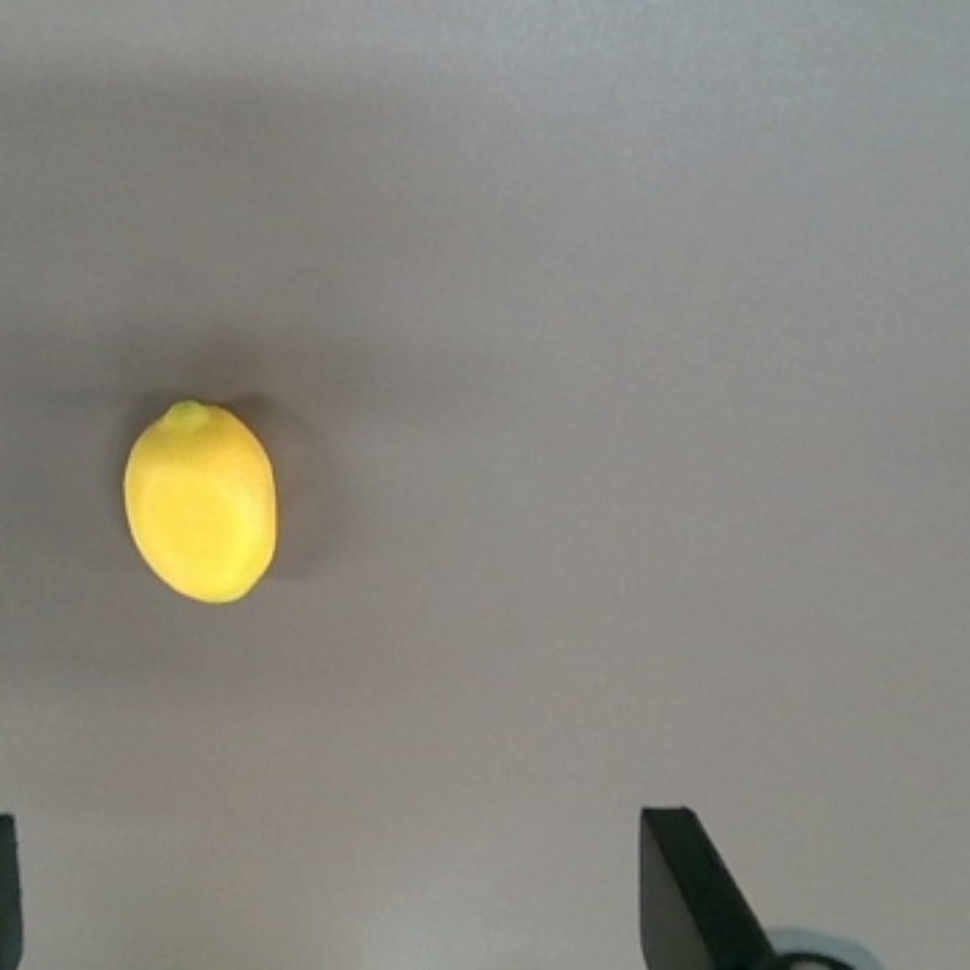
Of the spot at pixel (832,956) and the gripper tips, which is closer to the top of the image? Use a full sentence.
The gripper tips are closer to the top edge than the spot at pixel (832,956).
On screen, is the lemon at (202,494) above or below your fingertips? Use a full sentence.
In the camera image, the lemon at (202,494) is above the fingertips.
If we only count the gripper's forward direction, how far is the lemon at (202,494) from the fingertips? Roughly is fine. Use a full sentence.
To be level with the lemon at (202,494), the gripper must still advance 28 centimetres.
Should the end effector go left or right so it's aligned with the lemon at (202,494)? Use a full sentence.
From the hand's current position, the lemon at (202,494) is to the left.
